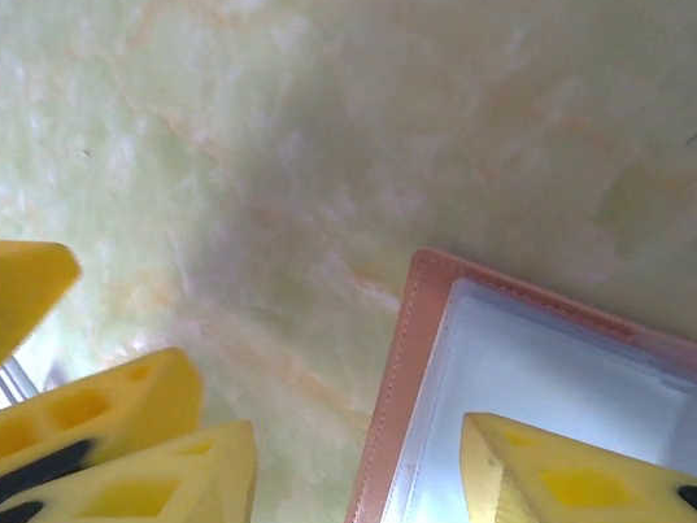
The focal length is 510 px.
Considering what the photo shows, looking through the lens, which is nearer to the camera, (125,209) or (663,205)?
(663,205)

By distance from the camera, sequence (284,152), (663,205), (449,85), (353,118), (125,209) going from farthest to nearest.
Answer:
1. (125,209)
2. (284,152)
3. (353,118)
4. (449,85)
5. (663,205)

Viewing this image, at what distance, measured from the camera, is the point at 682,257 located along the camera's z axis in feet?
0.36

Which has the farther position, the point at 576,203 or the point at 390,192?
the point at 390,192

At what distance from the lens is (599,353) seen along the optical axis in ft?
0.39

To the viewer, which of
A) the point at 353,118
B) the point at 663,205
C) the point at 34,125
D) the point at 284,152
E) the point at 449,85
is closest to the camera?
the point at 663,205

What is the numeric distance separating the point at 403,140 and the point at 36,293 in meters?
0.14

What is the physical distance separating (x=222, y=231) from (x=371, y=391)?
9.1 centimetres

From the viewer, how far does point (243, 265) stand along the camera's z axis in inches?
7.90

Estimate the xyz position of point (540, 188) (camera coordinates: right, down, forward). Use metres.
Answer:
(0.048, -0.018, 0.126)

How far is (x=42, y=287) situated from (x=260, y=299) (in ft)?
0.26

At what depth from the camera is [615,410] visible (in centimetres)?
11.6

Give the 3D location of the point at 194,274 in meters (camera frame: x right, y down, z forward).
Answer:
(-0.068, 0.006, 0.222)

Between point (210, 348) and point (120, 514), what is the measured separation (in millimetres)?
148

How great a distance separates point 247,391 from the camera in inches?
8.10

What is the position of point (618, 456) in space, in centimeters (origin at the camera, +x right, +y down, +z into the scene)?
(3.8, 2.8, 7.2)

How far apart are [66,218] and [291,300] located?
19.4 centimetres

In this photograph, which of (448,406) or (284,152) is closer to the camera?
(448,406)

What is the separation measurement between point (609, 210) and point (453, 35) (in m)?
0.06

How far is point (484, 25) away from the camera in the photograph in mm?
131

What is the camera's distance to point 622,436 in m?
0.12

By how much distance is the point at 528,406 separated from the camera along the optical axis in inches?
5.13

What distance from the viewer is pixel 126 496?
7.3cm
